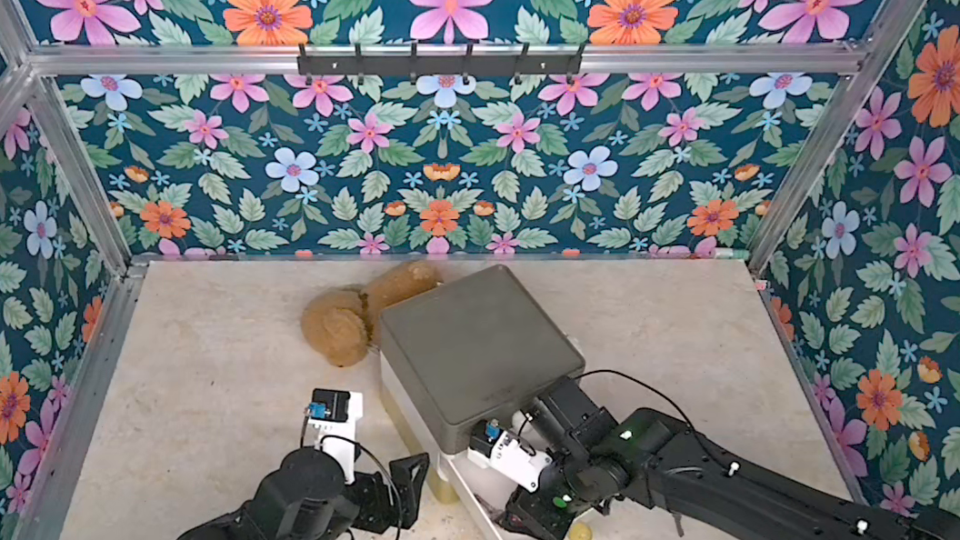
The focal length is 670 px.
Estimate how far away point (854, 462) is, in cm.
101.2
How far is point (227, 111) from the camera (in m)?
1.032
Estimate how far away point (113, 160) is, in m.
1.105
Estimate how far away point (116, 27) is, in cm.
92.7
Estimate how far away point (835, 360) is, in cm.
105.8
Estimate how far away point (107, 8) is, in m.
0.905
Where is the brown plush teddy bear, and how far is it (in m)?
(344, 324), 0.993 m
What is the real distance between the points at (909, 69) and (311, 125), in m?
0.845
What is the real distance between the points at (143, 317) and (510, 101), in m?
0.719
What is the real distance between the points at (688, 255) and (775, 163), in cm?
21.6
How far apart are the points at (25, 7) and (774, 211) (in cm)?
121.9
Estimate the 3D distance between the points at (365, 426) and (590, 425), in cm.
42.8
